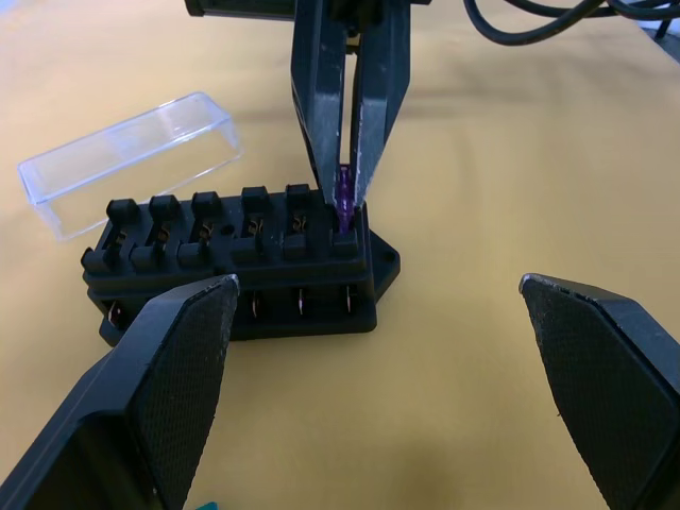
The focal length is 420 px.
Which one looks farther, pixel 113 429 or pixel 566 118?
pixel 566 118

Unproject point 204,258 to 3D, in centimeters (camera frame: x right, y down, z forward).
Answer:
(-4.4, 0.1, 13.4)

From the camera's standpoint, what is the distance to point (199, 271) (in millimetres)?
132

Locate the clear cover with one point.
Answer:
(133,159)

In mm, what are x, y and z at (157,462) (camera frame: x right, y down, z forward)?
(-28, 31, 63)

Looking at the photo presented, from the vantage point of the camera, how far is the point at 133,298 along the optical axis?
0.14 meters

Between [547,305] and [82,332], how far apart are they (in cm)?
16.8

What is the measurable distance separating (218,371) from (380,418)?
6.1 centimetres

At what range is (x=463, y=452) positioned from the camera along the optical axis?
118 mm

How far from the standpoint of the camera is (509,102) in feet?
0.77

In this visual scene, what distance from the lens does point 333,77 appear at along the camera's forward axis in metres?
0.12

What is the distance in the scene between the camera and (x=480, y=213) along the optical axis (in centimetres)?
17.9

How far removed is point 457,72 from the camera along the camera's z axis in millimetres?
257

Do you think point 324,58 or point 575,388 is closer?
point 575,388

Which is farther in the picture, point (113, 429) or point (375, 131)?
point (375, 131)

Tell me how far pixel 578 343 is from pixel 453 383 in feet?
0.20

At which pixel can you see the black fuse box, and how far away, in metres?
(239, 266), 0.132 metres

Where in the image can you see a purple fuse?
(345, 202)

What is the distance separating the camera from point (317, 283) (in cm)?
13.1
